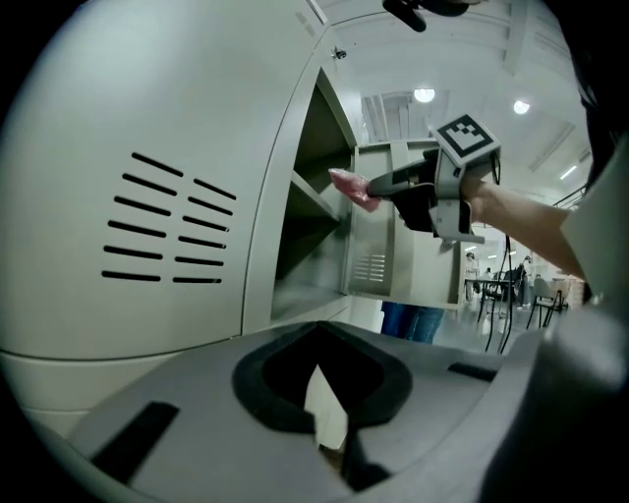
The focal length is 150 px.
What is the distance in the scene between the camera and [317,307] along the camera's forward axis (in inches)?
8.35

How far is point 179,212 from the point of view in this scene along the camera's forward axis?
61 mm

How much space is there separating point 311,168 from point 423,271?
48.4 centimetres

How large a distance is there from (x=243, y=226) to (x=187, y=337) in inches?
3.16

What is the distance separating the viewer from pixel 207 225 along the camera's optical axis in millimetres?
79

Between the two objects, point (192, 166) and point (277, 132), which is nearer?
point (192, 166)

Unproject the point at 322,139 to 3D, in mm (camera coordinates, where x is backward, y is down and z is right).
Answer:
(-374, -330, 22)

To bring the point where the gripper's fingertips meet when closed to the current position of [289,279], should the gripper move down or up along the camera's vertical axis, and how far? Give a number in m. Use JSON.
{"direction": "down", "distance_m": 0.041}

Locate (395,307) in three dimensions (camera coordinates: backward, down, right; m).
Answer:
(-1.217, 0.514, 0.736)

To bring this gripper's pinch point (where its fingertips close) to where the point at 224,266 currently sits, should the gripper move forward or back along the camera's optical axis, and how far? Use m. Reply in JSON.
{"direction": "back", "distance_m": 0.023}

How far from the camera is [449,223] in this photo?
140 mm

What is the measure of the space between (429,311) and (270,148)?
1067mm

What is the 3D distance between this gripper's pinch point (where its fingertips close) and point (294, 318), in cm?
6.0

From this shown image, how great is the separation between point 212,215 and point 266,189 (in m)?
0.051

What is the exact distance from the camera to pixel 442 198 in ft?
0.455

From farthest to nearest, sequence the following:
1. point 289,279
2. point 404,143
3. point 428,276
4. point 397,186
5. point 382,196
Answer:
point 289,279 → point 404,143 → point 428,276 → point 382,196 → point 397,186

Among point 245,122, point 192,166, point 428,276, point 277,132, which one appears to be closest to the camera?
point 192,166

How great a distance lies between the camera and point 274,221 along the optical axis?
0.125m

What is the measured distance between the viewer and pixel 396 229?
0.302 m

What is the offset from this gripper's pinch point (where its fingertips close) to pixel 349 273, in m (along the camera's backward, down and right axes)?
(-0.239, 0.001, 0.074)

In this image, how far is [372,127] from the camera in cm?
297.0

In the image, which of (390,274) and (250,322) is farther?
(390,274)

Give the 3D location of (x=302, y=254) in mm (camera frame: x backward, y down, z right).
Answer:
(-470, 12, -42)

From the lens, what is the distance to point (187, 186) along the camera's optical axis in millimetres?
62

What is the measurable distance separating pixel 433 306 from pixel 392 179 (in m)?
0.259

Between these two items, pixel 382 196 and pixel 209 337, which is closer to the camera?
pixel 209 337

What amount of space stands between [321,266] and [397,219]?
9.38 inches
